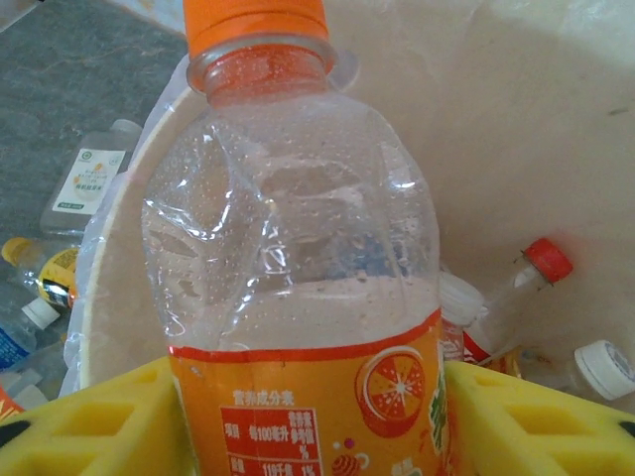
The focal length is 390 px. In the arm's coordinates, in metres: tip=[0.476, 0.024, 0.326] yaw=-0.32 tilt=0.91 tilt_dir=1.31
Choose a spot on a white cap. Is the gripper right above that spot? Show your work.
White cap: pixel (605, 369)
Where the gripper would land: (323, 380)
Gap right in the picture: about 0.150 m
Gap up in the picture: about 0.018 m
Picture right, in the arm's axes = (cos(yaw), sin(yaw)) = (cos(-0.32), sin(-0.32)) = (0.949, -0.315)
Picture up, in the arm's axes = (-sin(yaw), cos(yaw)) = (0.315, 0.949)
Move = gap right * picture right + gap up * picture up = 0.150 * (0.949, -0.315) + 0.018 * (0.315, 0.949) = (0.148, -0.030) m
New position = tip + move = (0.476, 0.024) + (0.148, -0.030) = (0.624, -0.006) m
Distance to move = sqrt(0.148^2 + (-0.030)^2) = 0.151 m
Lined up (within 0.02 m)? 0.151 >= 0.02, so no
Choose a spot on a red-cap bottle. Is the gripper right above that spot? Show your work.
Red-cap bottle: pixel (517, 283)
Where the gripper would land: (323, 380)
Gap right in the picture: about 0.126 m
Gap up in the picture: about 0.081 m
Picture right, in the arm's axes = (cos(yaw), sin(yaw)) = (cos(-0.32), sin(-0.32)) = (0.949, -0.315)
Picture up, in the arm's axes = (-sin(yaw), cos(yaw)) = (0.315, 0.949)
Move = gap right * picture right + gap up * picture up = 0.126 * (0.949, -0.315) + 0.081 * (0.315, 0.949) = (0.145, 0.037) m
New position = tip + move = (0.476, 0.024) + (0.145, 0.037) = (0.621, 0.061) m
Distance to move = sqrt(0.145^2 + 0.037^2) = 0.150 m
Lined up (within 0.02 m)? 0.150 >= 0.02, so no
